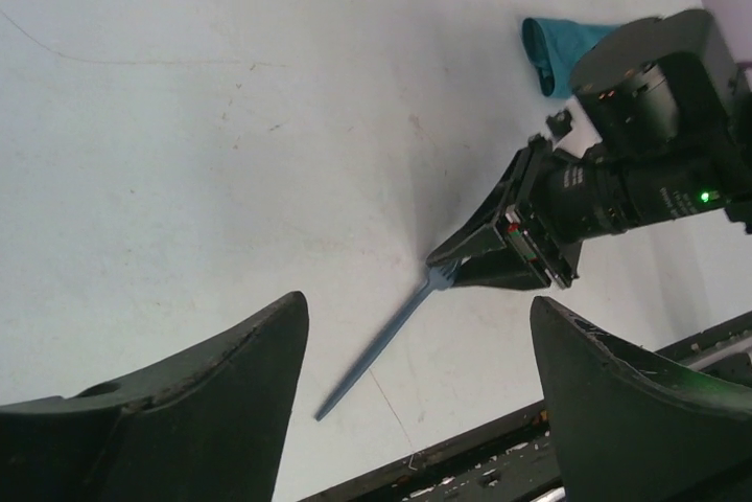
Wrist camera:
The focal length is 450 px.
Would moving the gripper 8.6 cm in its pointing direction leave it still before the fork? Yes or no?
Yes.

